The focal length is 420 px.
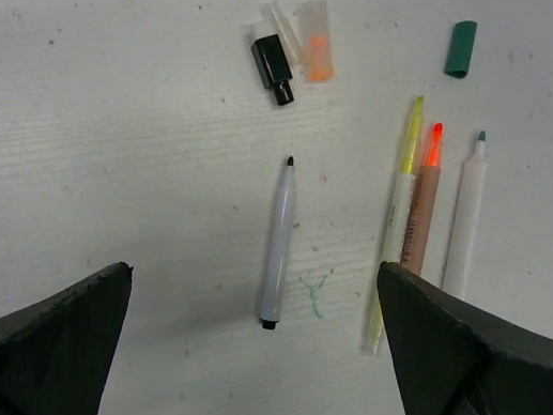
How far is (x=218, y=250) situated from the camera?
0.209 m

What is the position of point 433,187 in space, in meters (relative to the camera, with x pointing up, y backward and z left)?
(0.011, -0.229, -0.087)

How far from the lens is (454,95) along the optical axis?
241 mm

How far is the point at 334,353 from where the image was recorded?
0.739ft

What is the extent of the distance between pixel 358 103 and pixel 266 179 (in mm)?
66

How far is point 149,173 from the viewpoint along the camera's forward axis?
0.201 metres

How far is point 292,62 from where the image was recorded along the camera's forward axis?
8.48 inches

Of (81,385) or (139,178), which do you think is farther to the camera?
(139,178)

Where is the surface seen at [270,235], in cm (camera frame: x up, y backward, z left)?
(-1.4, -21.5, 0.3)

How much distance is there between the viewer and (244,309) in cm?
21.3

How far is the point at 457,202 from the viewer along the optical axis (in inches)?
9.55

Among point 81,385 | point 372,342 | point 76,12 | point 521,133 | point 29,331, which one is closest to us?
point 29,331

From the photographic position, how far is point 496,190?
0.817 ft

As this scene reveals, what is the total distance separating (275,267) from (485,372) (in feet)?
0.462

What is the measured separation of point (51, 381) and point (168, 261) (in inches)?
4.23

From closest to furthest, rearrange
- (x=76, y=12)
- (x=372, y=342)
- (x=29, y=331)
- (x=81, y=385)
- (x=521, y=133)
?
(x=29, y=331), (x=81, y=385), (x=76, y=12), (x=372, y=342), (x=521, y=133)

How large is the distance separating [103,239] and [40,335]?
109 millimetres

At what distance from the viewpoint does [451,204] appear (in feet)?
0.792

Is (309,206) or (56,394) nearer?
(56,394)

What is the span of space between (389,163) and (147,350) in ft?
0.523

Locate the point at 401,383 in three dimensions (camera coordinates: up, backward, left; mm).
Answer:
(-54, -126, -38)

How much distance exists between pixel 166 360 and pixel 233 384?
1.43 inches

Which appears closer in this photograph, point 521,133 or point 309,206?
point 309,206
